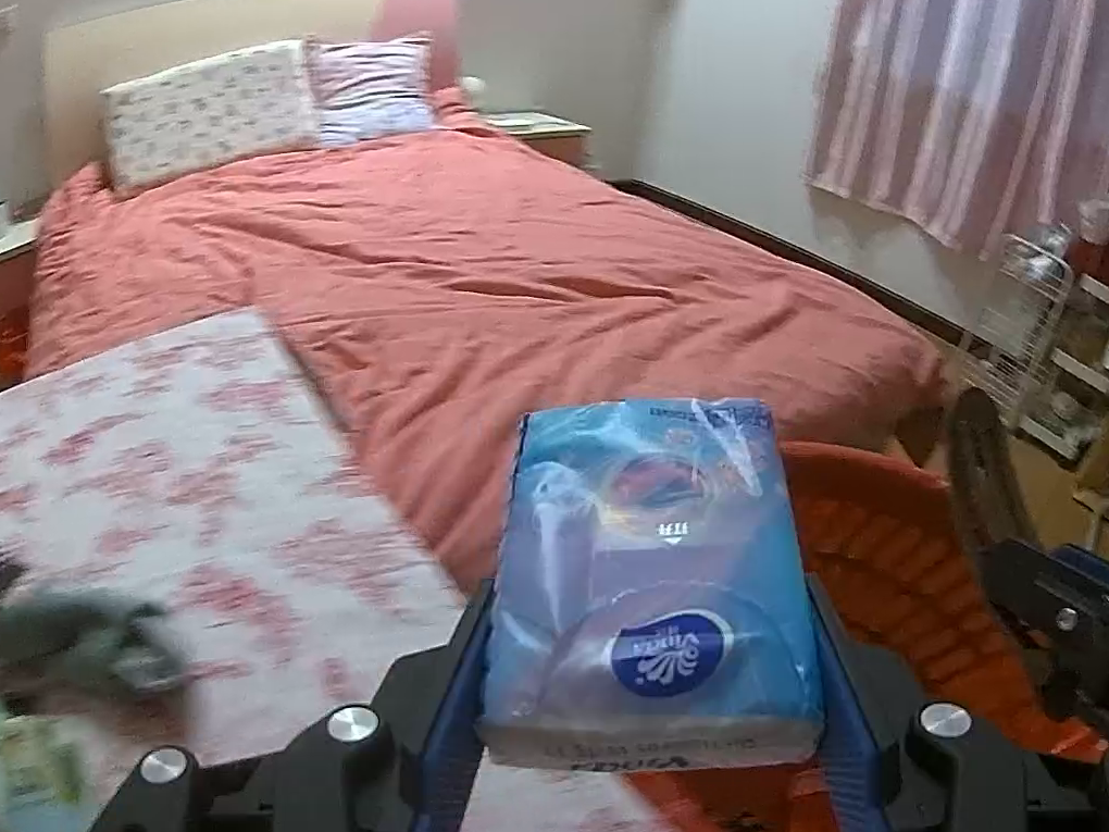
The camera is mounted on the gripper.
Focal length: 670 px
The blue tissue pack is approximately 4.9 cm in width.
